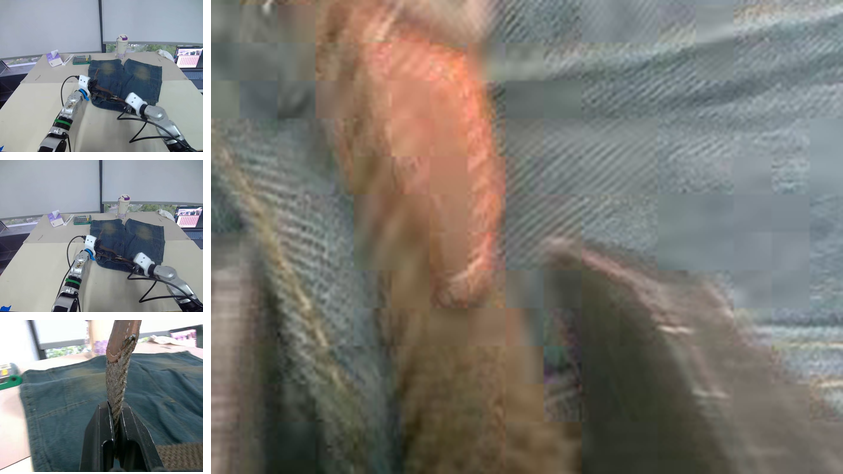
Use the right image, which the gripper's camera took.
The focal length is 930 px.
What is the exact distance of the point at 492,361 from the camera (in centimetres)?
9.4

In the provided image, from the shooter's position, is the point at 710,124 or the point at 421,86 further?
the point at 710,124

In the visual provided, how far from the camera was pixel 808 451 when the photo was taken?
6.7 centimetres

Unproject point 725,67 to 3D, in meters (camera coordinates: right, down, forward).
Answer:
(0.029, -0.025, 0.144)

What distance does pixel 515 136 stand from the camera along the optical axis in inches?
4.86

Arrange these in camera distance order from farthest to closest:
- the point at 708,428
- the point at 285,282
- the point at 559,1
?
the point at 559,1 > the point at 285,282 > the point at 708,428

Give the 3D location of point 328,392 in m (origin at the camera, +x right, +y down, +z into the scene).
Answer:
(-0.019, 0.015, 0.091)

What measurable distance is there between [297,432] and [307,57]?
41mm

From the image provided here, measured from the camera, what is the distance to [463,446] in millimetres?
91

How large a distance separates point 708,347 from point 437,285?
30mm

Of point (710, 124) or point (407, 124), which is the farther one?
point (710, 124)

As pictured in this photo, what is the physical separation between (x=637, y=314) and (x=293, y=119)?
46mm

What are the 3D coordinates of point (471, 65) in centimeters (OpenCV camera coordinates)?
(-0.6, -1.9, 10.4)

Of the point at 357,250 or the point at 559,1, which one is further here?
the point at 559,1

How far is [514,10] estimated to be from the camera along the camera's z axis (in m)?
0.128

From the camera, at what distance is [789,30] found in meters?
0.151

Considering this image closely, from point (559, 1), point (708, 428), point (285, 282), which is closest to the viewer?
point (708, 428)

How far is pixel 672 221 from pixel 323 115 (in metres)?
0.053

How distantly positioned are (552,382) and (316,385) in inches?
0.98

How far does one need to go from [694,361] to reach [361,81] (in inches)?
1.84

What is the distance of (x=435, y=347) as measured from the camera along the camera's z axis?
0.094m

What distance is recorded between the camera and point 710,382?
71 millimetres

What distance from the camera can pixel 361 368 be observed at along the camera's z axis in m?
0.093
